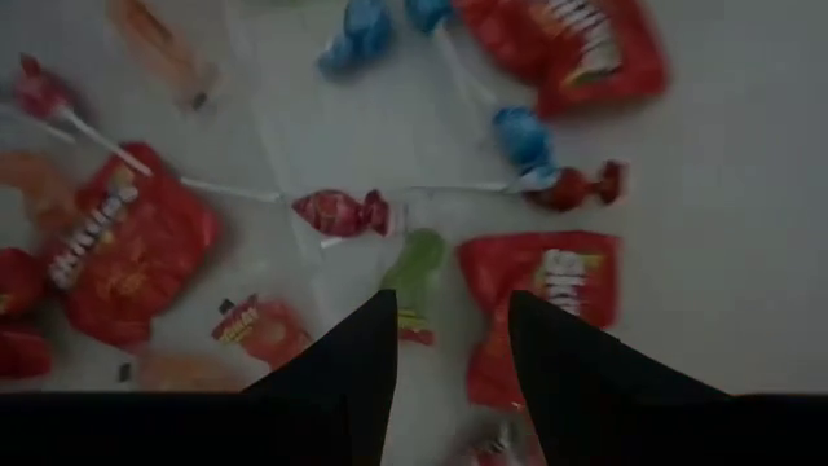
Q1. Which side should I shove the red candy packet @ [576, 45] from, left or right, so it slides out of the frame across the more distant side edge?
A1. Right

Q2. Which way would a fan aimed from the blue-wrapped candy @ [360, 44] at the red candy packet @ [576, 45] push the air, left or right as seen by the camera?
A2. Right

